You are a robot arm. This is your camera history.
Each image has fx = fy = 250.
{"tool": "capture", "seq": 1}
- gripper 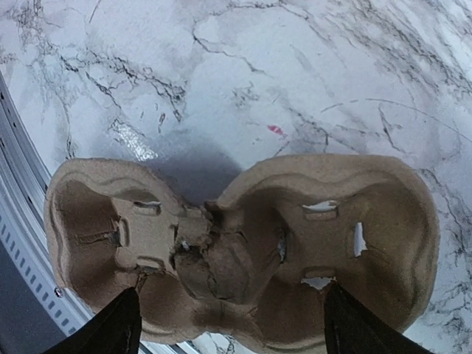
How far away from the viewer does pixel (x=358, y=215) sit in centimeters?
13.3

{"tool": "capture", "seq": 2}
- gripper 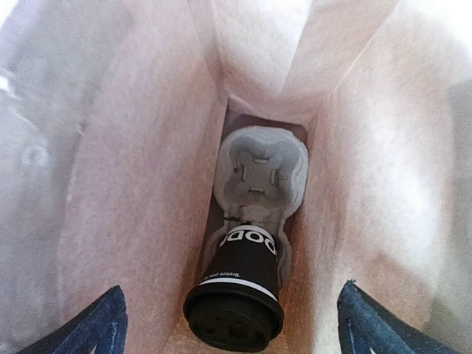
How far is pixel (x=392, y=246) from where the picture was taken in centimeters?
10.2

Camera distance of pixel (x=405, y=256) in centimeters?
9.2

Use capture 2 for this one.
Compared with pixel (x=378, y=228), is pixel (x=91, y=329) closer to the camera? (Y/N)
Y

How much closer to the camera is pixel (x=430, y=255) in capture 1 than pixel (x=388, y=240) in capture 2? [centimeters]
2.1

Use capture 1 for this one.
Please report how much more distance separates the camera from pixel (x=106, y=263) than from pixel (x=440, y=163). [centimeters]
3.1

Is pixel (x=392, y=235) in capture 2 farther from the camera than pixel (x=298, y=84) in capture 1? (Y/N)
N

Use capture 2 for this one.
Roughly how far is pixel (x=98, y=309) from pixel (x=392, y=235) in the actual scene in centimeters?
13.0

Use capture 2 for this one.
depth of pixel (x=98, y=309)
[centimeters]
7.2

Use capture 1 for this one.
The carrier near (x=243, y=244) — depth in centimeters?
11.0

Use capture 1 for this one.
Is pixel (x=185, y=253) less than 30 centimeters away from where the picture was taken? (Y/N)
Y

